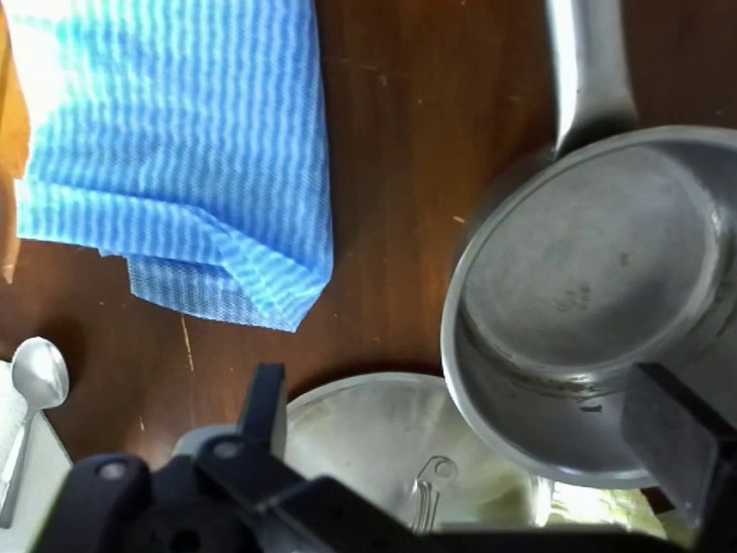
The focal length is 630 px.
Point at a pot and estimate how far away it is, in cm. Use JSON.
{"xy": [644, 291], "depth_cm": 31.8}
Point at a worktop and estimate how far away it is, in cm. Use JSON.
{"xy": [390, 197], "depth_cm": 31.1}
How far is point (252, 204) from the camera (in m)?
0.30
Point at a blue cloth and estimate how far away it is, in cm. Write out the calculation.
Pixel: (180, 146)
Opposite edges: (28, 165), (328, 165)
Span in pixels = 328 - 28 = 300 px
True span ≈ 14.2 cm
Distance = focal length * true span / span in pixels = 630 * 14.2 / 300 = 29.8 cm
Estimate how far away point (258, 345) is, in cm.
34.8
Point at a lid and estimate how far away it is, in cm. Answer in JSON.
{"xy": [360, 443], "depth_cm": 36.5}
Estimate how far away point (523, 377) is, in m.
0.33
